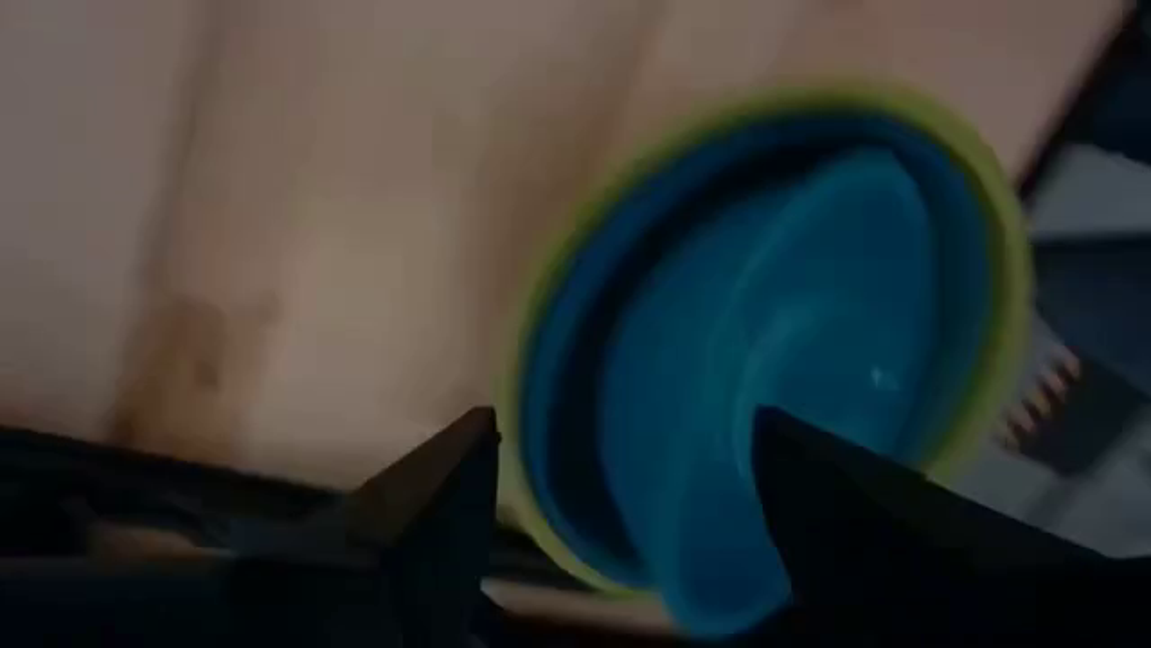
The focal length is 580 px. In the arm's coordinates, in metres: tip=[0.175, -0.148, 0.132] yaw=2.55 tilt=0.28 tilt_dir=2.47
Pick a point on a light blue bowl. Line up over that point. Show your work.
Light blue bowl: pixel (579, 368)
Going straight down, the gripper lands at: (558, 322)
Offset right in the image: about 0.008 m
Offset up in the image: about -0.017 m
Image right, in the arm's axes = (cos(yaw), sin(yaw)) = (cos(2.55), sin(2.55)) = (-0.830, 0.558)
Image up, in the arm's axes = (-sin(yaw), cos(yaw)) = (-0.558, -0.830)
Move = offset right * image right + offset up * image up = 0.008 * (-0.830, 0.558) + (-0.017) * (-0.558, -0.830) = (0.003, 0.019) m
New position = tip + move = (0.175, -0.148) + (0.003, 0.019) = (0.178, -0.129) m
Distance to move = sqrt(0.003^2 + 0.019^2) = 0.019 m
Already lined up (within 0.02 m)? 0.019 < 0.02, so yes
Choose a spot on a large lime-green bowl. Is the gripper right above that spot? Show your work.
Large lime-green bowl: pixel (999, 270)
Going straight down, the gripper lands at: (558, 322)
Offset right in the image: about 0.149 m
Offset up in the image: about 0.006 m
Image right, in the arm's axes = (cos(yaw), sin(yaw)) = (cos(2.55), sin(2.55)) = (-0.830, 0.558)
Image up, in the arm's axes = (-sin(yaw), cos(yaw)) = (-0.558, -0.830)
Move = offset right * image right + offset up * image up = 0.149 * (-0.830, 0.558) + 0.006 * (-0.558, -0.830) = (-0.127, 0.078) m
New position = tip + move = (0.175, -0.148) + (-0.127, 0.078) = (0.048, -0.070) m
Distance to move = sqrt((-0.127)^2 + 0.078^2) = 0.149 m
Lined up (within 0.02 m)? 0.149 >= 0.02, so no
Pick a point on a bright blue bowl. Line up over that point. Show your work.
Bright blue bowl: pixel (790, 377)
Going straight down, the gripper lands at: (558, 322)
Offset right in the image: about 0.078 m
Offset up in the image: about -0.026 m
Image right, in the arm's axes = (cos(yaw), sin(yaw)) = (cos(2.55), sin(2.55)) = (-0.830, 0.558)
Image up, in the arm's axes = (-sin(yaw), cos(yaw)) = (-0.558, -0.830)
Move = offset right * image right + offset up * image up = 0.078 * (-0.830, 0.558) + (-0.026) * (-0.558, -0.830) = (-0.050, 0.065) m
New position = tip + move = (0.175, -0.148) + (-0.050, 0.065) = (0.125, -0.083) m
Distance to move = sqrt((-0.050)^2 + 0.065^2) = 0.082 m
Already lined up (within 0.02 m)? 0.082 >= 0.02, so no
